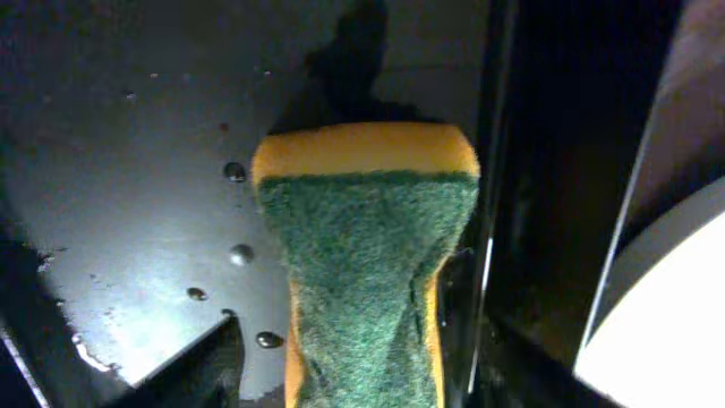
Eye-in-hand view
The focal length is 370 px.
Where along the depth axis is the sponge at <363, 261>, counting from the camera (cm)? Roughly is fine.

Approx. 9 cm

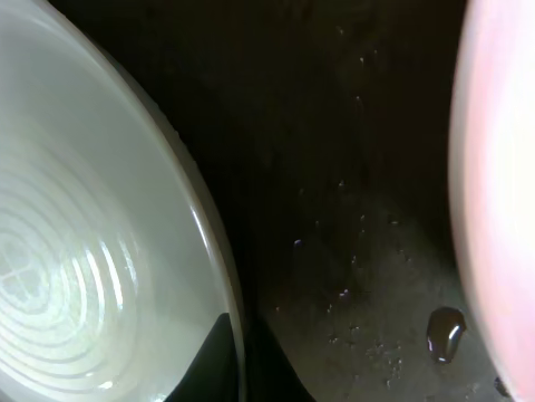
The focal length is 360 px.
Where along the depth axis is the tray at <356, 201>, counting from the camera (cm)? Roughly is fine.

Approx. 8 cm

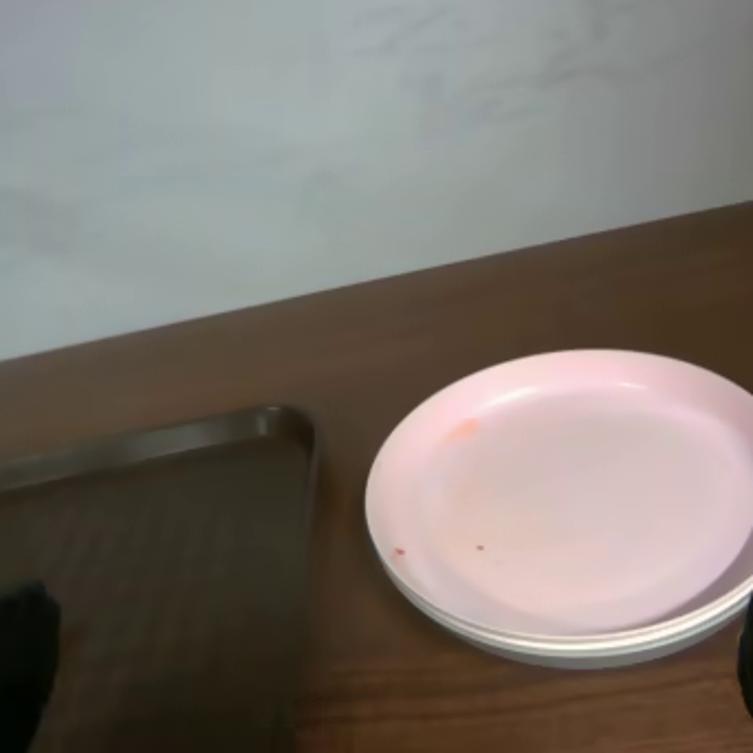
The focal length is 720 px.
Where along the depth axis is the plates at <577, 500>, counting from the camera (cm)? Roughly is fine.

Approx. 33 cm

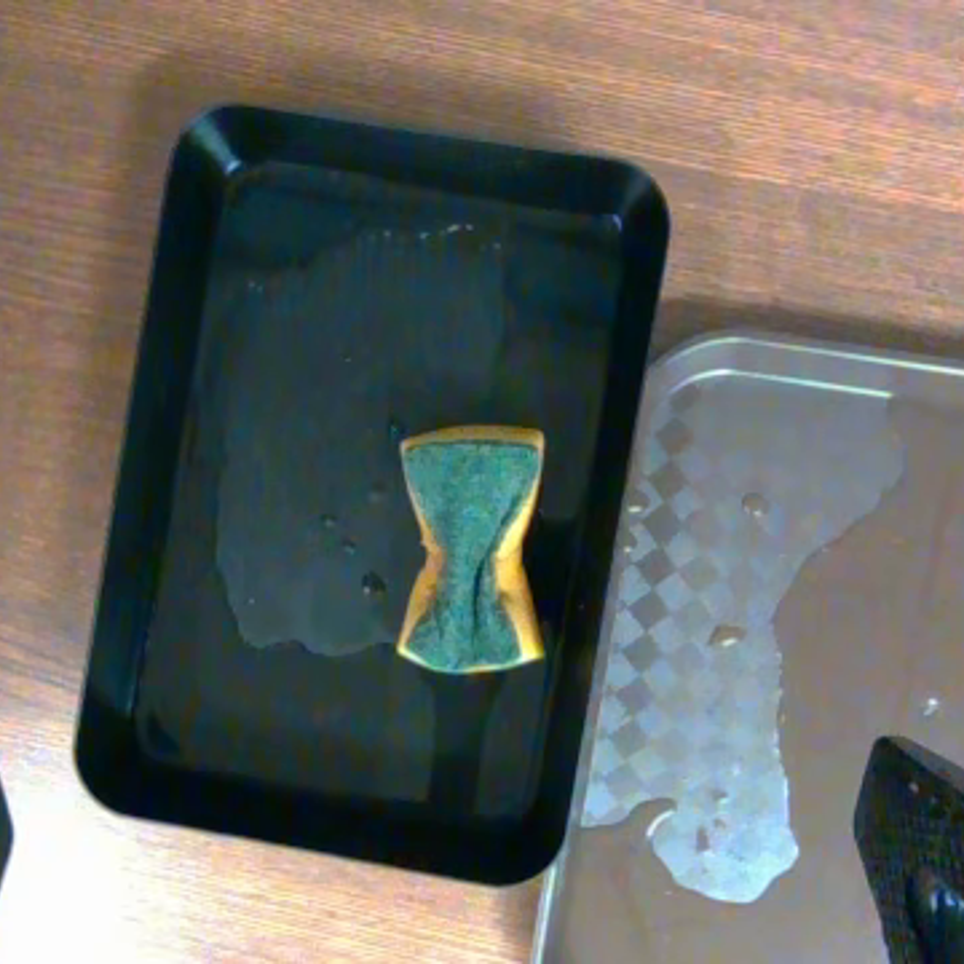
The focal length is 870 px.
Where along the depth axis is the black bin at <156, 539>, counting from the camera (cm)? Roughly is fine.

Approx. 36 cm

